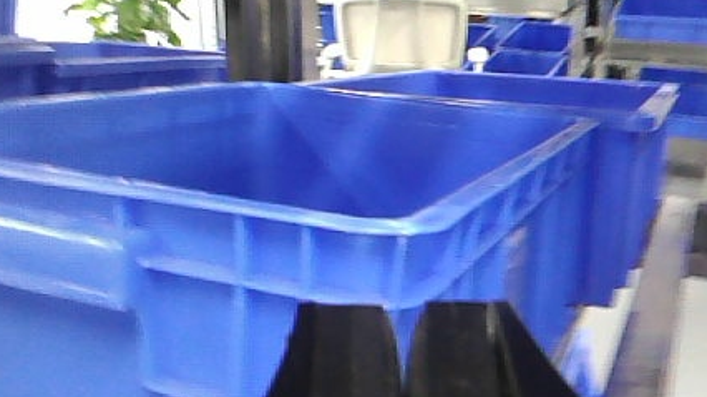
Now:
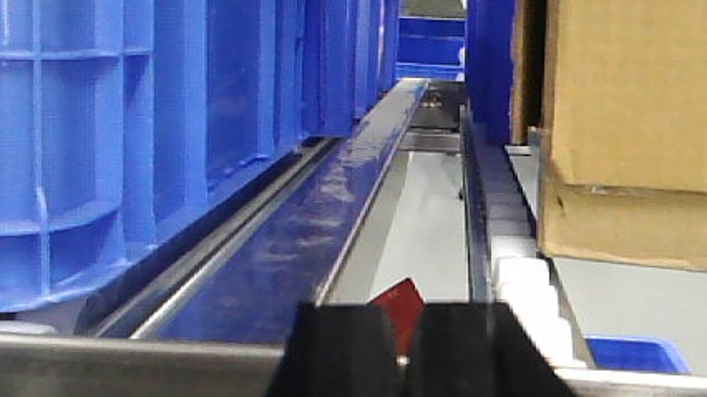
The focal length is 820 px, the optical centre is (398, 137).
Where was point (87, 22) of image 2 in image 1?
hidden
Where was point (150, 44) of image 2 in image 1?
hidden
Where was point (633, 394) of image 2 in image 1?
out of view
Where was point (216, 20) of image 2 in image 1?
[507, 285]
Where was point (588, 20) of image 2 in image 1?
out of view
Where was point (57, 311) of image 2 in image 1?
out of view
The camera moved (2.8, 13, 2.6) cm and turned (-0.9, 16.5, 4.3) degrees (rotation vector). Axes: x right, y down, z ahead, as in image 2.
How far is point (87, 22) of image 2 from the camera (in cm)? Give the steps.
Match in image 1: hidden, so can't triangulate
Estimated depth ≈ 27.9 cm
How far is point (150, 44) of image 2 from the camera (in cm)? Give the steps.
Match in image 1: hidden, so can't triangulate
Estimated depth ≈ 31.8 cm
